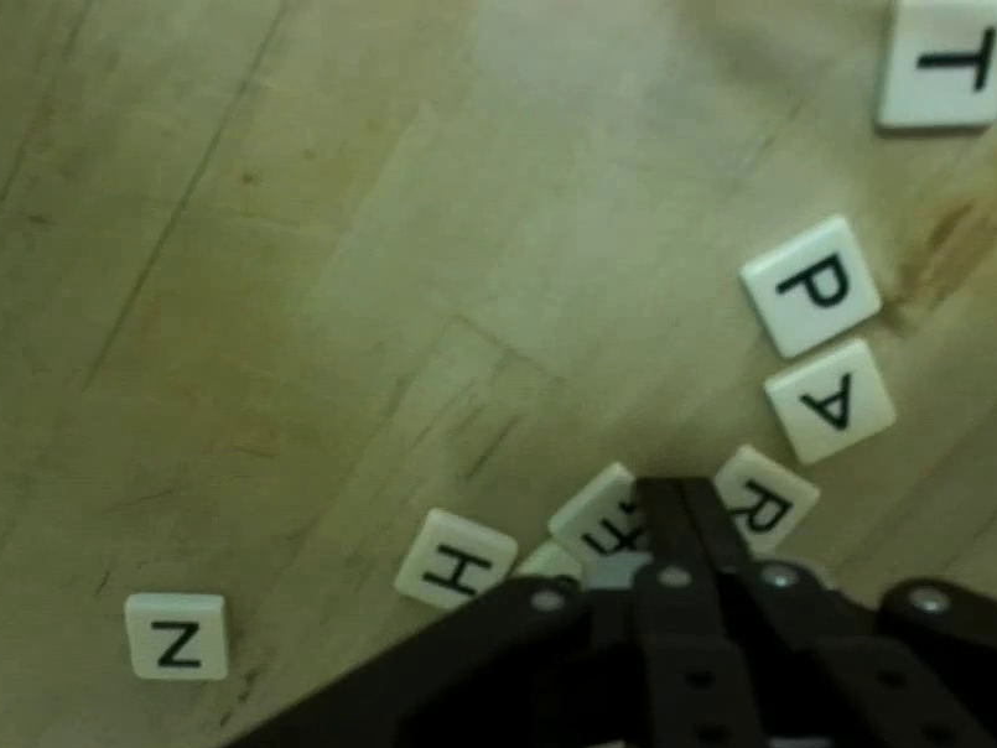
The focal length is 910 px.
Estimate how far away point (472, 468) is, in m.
0.17
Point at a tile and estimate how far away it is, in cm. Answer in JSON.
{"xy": [809, 280], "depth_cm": 15.5}
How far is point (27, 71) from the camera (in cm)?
13.5
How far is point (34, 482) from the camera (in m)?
0.17
